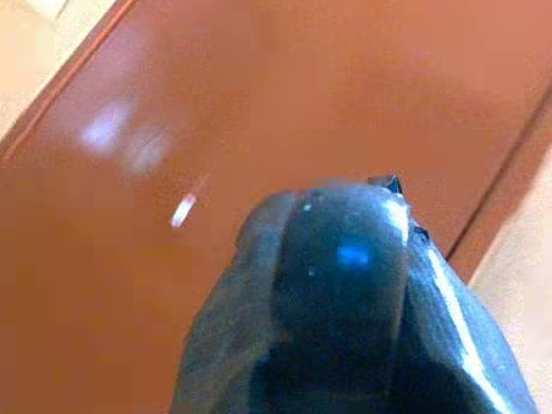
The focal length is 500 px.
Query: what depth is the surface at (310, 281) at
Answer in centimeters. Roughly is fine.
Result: About 6 cm from the camera.
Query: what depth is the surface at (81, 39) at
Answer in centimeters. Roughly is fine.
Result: About 89 cm from the camera.
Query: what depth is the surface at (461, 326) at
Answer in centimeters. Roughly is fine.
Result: About 6 cm from the camera.
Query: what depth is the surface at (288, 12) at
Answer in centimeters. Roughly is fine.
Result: About 84 cm from the camera.
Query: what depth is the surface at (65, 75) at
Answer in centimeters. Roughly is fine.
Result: About 89 cm from the camera.
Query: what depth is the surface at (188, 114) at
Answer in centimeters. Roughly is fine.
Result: About 85 cm from the camera.
